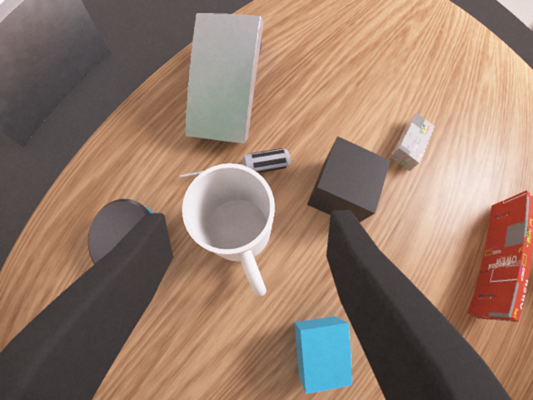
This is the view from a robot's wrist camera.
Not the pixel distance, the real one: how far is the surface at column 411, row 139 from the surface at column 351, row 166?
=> 4.6 inches
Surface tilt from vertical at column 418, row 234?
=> 90 deg
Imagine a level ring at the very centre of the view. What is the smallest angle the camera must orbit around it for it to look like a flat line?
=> 74 deg
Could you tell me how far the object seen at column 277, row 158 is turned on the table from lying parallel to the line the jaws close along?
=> 10 deg
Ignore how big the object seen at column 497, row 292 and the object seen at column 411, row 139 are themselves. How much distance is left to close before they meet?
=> 5.7 inches
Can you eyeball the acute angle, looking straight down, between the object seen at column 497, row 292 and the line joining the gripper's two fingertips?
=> 63 deg
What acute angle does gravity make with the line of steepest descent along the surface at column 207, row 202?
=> 0 deg
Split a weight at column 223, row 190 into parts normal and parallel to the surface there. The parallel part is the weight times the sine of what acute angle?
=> 90 deg
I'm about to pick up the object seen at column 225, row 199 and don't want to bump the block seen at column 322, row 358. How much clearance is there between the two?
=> 1.8 inches
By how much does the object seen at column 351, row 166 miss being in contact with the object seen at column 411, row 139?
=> 1.8 inches
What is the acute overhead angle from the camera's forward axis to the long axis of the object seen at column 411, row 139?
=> 32 deg
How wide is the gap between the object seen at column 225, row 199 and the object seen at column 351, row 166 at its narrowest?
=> 1.7 inches
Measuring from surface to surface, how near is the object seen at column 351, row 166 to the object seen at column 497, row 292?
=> 7.7 inches
